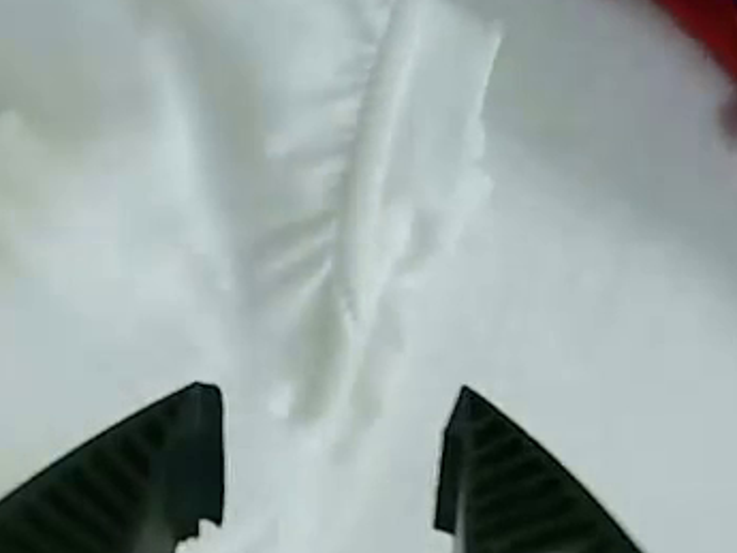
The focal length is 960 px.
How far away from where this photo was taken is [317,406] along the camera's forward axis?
22.5 centimetres

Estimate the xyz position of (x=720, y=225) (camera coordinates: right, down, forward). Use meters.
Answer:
(0.093, -0.014, 0.267)

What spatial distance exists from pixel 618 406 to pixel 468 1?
0.11 m

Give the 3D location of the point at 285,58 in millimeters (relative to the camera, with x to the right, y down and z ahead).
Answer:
(-20, -51, 226)

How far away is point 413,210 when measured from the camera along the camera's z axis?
0.24 metres

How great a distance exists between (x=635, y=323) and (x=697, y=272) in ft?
0.08

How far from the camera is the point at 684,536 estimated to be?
259 mm

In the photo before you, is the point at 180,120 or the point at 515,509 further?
the point at 180,120

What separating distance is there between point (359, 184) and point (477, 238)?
3.3 centimetres

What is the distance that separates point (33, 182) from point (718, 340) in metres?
0.18

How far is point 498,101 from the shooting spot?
0.25 meters

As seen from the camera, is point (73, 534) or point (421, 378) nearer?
point (73, 534)

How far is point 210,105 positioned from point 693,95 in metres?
0.13

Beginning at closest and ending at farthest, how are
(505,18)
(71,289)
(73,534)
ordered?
(73,534)
(71,289)
(505,18)

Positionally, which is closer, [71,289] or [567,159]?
[71,289]

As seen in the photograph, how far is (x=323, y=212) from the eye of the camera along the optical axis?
0.23 metres

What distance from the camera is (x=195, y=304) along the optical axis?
0.707 feet

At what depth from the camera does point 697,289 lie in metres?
0.26

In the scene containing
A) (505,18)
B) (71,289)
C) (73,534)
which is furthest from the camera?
(505,18)

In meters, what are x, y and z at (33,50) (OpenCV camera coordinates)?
(-0.073, -0.050, 0.206)

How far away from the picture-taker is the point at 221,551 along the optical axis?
8.46 inches

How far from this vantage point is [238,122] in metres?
0.22

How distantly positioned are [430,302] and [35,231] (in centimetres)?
9.5
